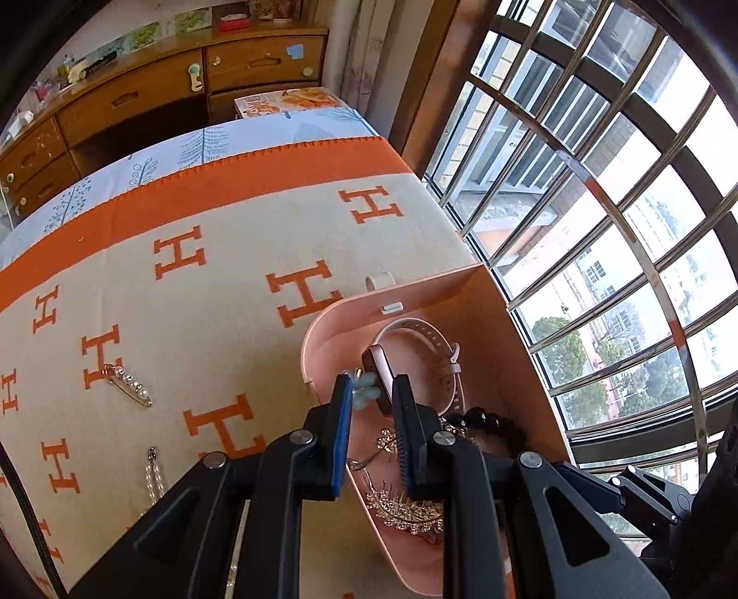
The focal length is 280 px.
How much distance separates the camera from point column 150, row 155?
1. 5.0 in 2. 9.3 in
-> 2. 9.3 in
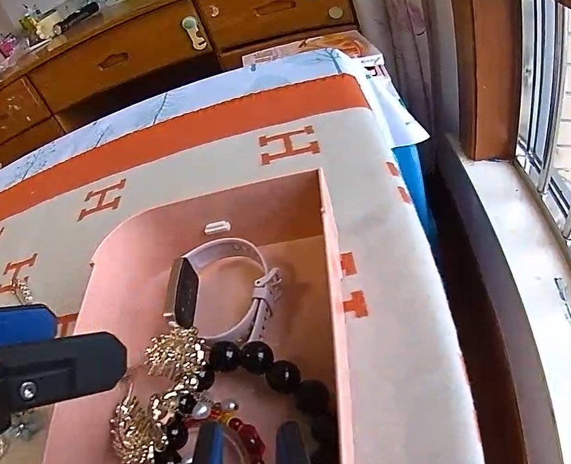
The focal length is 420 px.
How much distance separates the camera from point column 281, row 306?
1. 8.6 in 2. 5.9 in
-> 1. 8.6 in
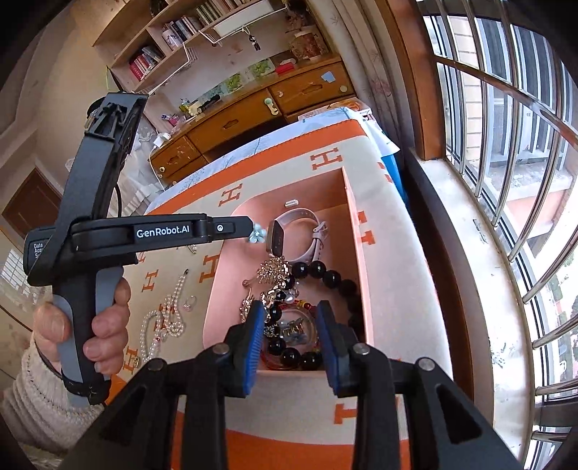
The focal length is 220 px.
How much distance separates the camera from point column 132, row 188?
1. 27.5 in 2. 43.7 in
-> 2. 43.7 in
